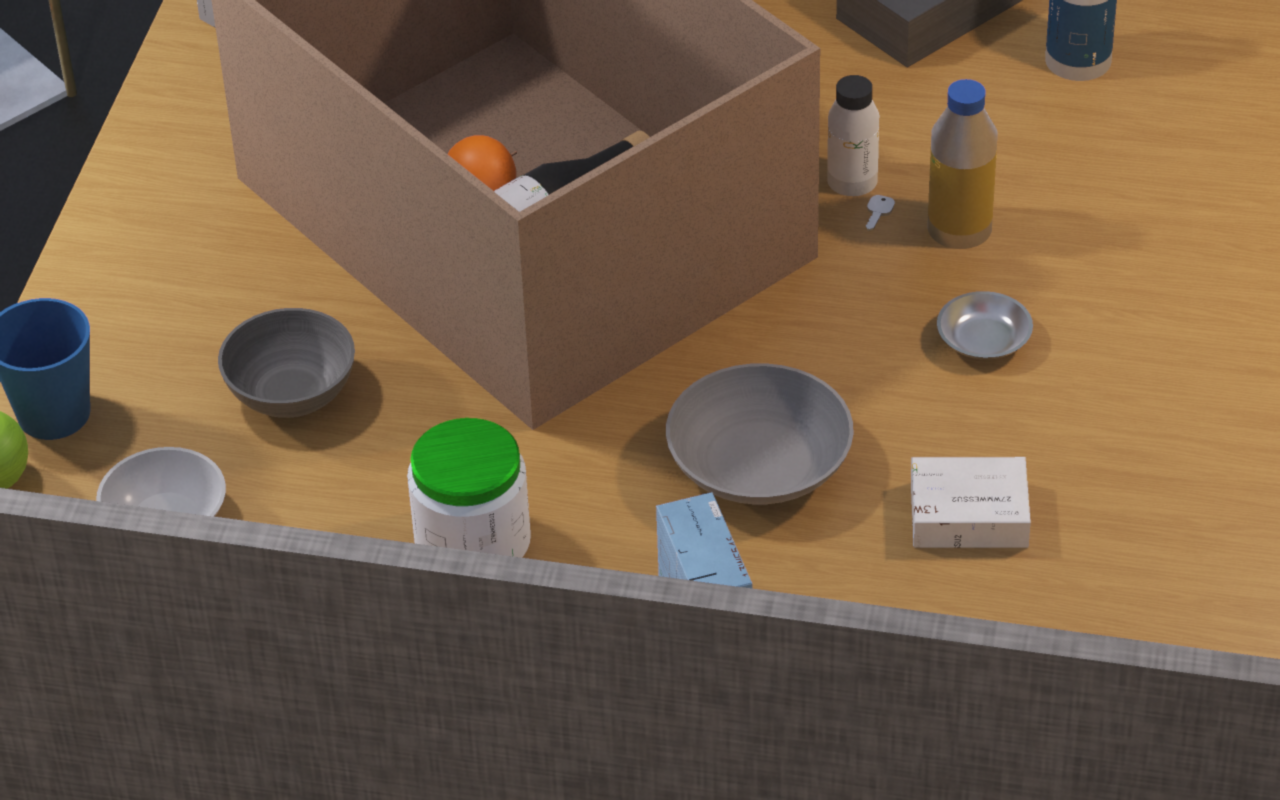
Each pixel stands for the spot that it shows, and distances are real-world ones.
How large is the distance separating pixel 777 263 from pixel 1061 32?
0.36 metres

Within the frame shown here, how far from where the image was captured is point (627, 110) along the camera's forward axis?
2928 millimetres

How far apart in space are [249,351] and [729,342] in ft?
1.25

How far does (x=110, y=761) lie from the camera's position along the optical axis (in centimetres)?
226.3

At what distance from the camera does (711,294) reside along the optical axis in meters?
2.74

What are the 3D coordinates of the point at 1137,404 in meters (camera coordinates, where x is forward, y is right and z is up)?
(2.680, 0.389, -0.004)

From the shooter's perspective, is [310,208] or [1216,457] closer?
[1216,457]

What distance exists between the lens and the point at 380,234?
8.946ft

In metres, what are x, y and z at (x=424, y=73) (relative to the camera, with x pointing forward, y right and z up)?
(2.974, -0.187, 0.284)

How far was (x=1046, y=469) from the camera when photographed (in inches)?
103.67

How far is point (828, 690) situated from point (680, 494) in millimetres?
577

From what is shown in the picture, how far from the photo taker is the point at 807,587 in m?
2.55

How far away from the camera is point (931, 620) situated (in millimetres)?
2021

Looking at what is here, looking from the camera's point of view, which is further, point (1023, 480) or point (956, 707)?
point (1023, 480)

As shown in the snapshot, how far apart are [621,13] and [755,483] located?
462mm

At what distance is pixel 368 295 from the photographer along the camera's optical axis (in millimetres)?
2793

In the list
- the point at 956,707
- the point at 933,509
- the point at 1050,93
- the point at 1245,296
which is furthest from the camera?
the point at 1050,93
